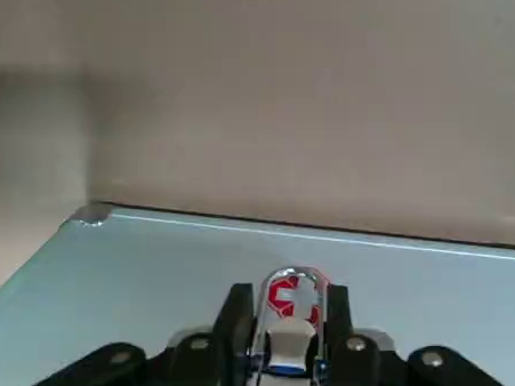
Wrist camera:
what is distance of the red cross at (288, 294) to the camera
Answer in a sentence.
The camera is separated from the red cross at (288, 294) by 17.6 cm.

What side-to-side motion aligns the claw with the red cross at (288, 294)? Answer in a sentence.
Relative to the jaws, the side-to-side position of the red cross at (288, 294) is 0.3 cm to the left.

